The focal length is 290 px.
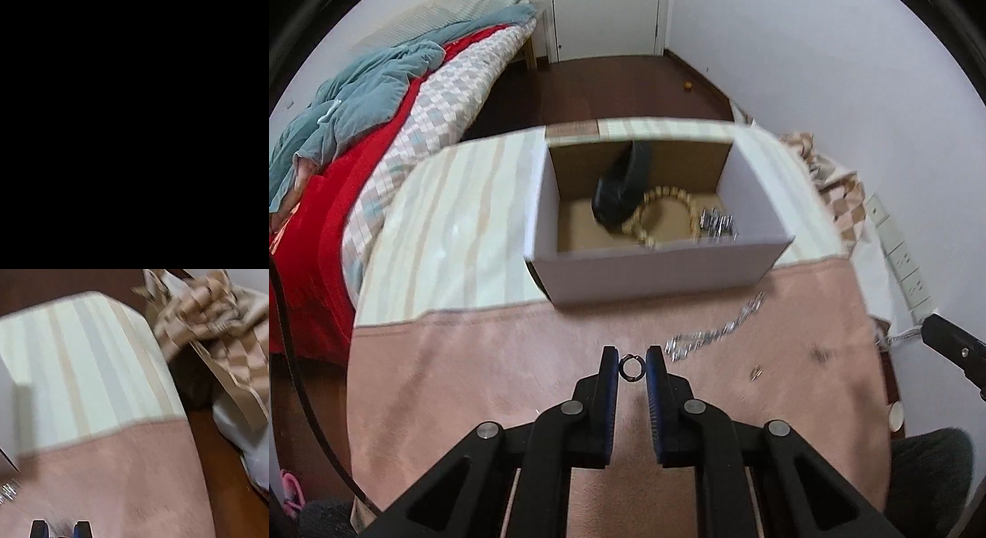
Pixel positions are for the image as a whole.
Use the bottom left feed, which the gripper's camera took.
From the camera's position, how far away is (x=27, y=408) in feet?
0.97

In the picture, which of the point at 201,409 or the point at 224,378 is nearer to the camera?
the point at 224,378

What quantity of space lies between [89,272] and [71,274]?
0.10 metres

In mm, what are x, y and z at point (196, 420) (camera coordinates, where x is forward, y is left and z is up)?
(813, -174, -42)

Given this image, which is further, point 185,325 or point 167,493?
point 185,325

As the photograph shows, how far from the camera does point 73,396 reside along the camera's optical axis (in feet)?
0.99

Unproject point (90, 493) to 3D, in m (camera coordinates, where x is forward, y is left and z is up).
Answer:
(0.235, 0.036, -0.075)

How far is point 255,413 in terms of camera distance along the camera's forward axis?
1.897 feet

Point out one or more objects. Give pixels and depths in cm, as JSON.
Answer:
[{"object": "checkered bag", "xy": [243, 323], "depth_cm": 66.1}]

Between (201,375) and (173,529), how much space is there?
552 millimetres

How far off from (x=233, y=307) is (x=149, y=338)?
425 millimetres

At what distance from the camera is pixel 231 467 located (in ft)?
2.36

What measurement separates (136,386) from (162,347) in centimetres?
38.4

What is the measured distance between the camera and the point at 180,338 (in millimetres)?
631

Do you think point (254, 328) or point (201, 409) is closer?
point (254, 328)

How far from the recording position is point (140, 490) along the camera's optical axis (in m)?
0.24

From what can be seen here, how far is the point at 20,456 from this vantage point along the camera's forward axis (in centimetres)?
26.0

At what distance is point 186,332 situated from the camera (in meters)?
0.62
